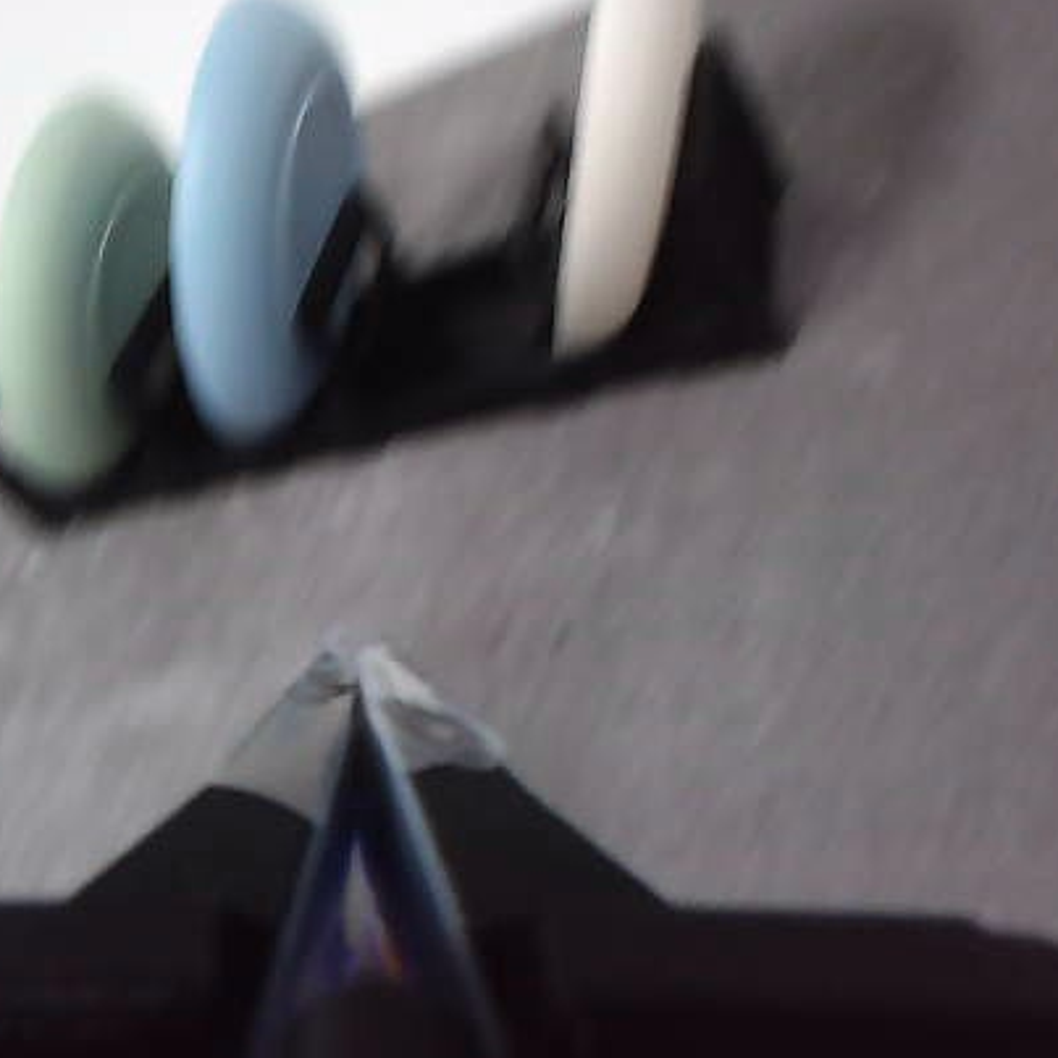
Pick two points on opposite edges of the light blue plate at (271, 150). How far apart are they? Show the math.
Real span ≈ 18.1 cm
Edges: (231, 441), (292, 4)
Apparent span = √((292 − 231)² + (441 − 4)²) = 441 px
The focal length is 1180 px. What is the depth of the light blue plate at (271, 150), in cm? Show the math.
Distance from the camera = focal length × real span / apparent span = 1180 × 18.1 / 441 = 48.4 cm
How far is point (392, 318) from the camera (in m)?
0.570
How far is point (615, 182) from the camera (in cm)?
38.1
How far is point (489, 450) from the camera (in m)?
0.489
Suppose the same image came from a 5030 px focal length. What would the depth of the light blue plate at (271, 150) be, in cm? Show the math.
Distance from the camera = focal length × real span / apparent span = 5030 × 18.1 / 441 = 206.4 cm
